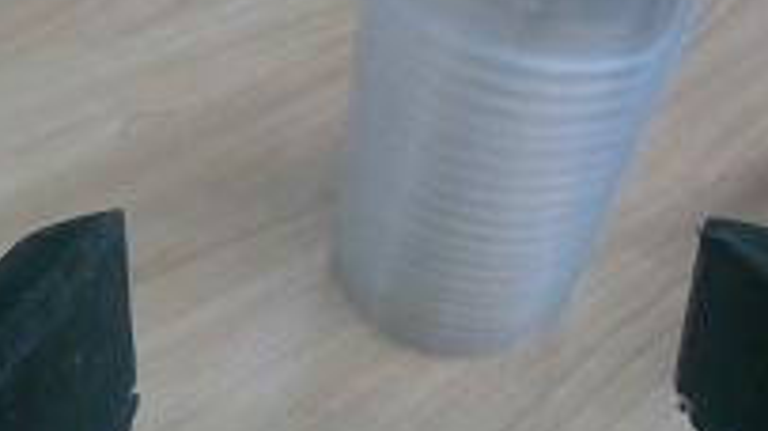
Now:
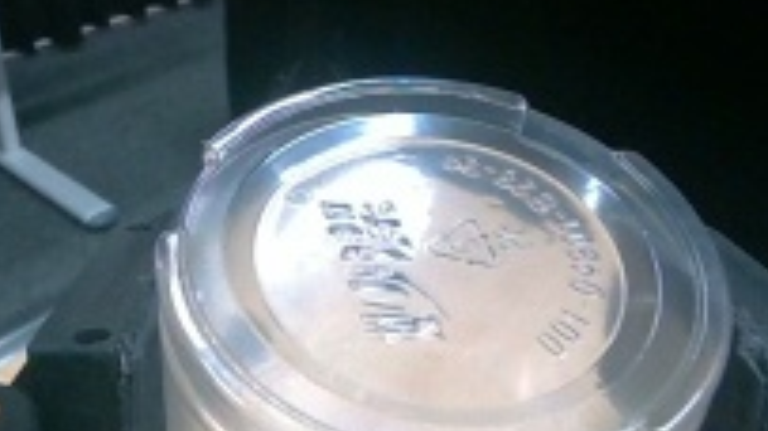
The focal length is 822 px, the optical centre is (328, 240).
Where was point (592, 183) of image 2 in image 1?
moved
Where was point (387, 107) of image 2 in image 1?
moved
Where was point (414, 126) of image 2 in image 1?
out of view
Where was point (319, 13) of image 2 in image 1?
out of view
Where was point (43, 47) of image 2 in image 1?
out of view
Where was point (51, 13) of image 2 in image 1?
out of view
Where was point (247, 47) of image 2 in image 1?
out of view
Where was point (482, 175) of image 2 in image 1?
out of view
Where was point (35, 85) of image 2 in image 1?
out of view
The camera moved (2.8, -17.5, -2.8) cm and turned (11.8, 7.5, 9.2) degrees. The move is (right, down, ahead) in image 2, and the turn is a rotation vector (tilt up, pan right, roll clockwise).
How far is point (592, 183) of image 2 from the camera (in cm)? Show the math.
In image 1: it moved, so can't triangulate
Depth ≈ 9.0 cm
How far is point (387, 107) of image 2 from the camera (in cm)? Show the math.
In image 1: it moved, so can't triangulate
Depth ≈ 9.6 cm
